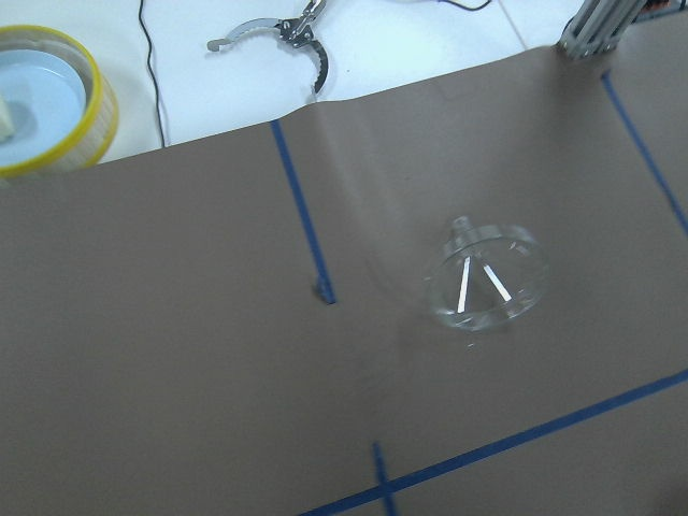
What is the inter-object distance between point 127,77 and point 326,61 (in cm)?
27.8

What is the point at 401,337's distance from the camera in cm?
48.9

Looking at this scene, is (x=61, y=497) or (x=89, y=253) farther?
(x=89, y=253)

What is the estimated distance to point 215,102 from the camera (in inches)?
26.98

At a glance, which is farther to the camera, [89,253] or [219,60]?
[219,60]

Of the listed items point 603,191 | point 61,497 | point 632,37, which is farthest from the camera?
point 632,37

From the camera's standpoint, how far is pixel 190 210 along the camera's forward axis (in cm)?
52.5

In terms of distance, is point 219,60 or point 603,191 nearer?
point 603,191

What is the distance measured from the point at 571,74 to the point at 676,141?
0.142 m

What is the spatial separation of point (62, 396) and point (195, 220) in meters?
0.206

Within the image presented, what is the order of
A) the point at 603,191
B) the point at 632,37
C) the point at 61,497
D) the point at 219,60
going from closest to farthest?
the point at 61,497 < the point at 603,191 < the point at 632,37 < the point at 219,60

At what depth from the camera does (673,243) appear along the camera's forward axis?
1.742ft

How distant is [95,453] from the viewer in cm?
44.3

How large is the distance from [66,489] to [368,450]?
26.6cm

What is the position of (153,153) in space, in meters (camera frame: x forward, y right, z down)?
(0.545, -0.208, -0.117)

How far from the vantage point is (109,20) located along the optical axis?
72.5cm

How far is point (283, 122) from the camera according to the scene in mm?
562

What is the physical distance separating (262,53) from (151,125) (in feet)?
0.623

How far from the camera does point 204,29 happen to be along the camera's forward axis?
72.8 cm

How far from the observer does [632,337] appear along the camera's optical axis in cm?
49.7

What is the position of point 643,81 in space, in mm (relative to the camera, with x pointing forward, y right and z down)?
(598, 360, -215)

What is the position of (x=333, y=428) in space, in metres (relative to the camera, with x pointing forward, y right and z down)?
(0.458, -0.009, 0.155)

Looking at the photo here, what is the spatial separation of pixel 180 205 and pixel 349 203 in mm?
179
